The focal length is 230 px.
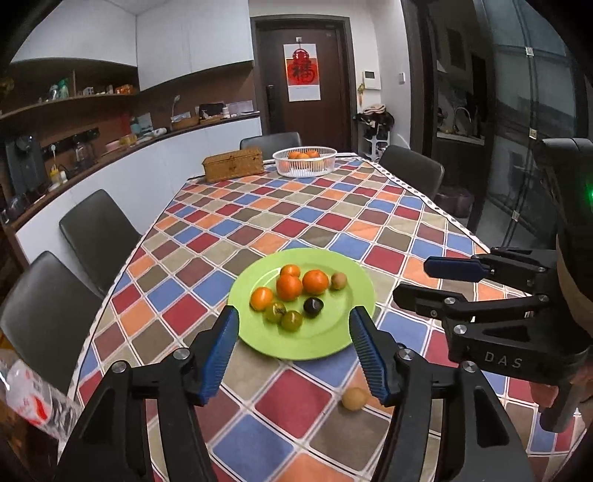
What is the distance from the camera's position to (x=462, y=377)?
0.057 m

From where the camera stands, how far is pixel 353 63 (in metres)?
1.634

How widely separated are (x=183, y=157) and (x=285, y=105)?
1.144 meters

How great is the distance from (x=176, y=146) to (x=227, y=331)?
206.6 cm

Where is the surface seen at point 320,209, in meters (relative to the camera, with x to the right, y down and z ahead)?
(0.070, -0.112, 0.595)

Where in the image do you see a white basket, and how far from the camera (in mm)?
[305, 161], 762 mm

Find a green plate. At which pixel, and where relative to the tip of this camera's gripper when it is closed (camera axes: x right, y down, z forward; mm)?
[326, 345], offset (40, 80, 132)

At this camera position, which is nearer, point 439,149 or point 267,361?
point 267,361

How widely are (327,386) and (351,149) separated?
2.390 metres

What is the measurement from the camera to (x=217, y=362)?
8.3 centimetres

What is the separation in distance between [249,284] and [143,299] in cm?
22.7

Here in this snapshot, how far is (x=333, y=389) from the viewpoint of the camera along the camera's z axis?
0.229m

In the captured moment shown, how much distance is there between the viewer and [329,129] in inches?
86.71

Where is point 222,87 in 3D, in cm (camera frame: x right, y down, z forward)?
(-65.7, -151.6, 163.0)

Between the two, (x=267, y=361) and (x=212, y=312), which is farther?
(x=212, y=312)

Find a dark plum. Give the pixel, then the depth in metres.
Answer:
[312, 307], 0.305 metres

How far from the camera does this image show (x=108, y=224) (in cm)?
80.3

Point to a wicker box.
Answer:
(233,164)

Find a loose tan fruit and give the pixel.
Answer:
(355,398)

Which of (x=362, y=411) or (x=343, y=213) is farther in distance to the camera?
(x=343, y=213)

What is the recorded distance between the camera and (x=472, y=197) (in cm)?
178.0

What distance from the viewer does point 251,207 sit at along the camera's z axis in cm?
64.8
